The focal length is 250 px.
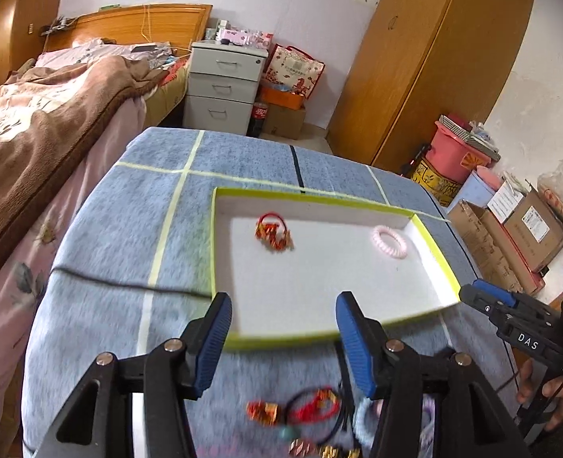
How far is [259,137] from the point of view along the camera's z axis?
1525 mm

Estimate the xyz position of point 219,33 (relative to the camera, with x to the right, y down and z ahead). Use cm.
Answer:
(-38.9, -122.2, 113.2)

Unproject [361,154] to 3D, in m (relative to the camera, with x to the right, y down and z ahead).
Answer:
(0.429, -0.400, 1.224)

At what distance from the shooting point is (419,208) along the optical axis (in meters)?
0.401

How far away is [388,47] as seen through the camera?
962mm

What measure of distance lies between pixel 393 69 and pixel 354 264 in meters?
1.165

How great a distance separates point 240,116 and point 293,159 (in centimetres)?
105.5

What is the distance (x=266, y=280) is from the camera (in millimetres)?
212

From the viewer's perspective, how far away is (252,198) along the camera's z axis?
25.1 cm

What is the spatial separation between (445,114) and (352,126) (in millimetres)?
589

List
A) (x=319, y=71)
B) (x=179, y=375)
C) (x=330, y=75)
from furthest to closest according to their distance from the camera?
(x=330, y=75), (x=319, y=71), (x=179, y=375)

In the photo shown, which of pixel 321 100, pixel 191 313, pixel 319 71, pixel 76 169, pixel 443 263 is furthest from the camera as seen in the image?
pixel 321 100

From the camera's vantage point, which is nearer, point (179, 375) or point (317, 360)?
point (179, 375)

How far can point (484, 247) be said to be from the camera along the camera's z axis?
0.573m

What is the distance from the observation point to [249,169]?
0.326 meters

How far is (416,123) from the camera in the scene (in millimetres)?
944

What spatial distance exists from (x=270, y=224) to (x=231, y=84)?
1.175m

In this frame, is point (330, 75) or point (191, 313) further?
point (330, 75)

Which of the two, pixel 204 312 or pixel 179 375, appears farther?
pixel 204 312

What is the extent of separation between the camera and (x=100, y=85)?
0.474 metres

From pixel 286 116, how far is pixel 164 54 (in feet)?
2.936

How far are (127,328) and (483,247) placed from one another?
86.7cm

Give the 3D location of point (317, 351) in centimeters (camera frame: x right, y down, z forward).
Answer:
(2.9, 9.8, 17.7)
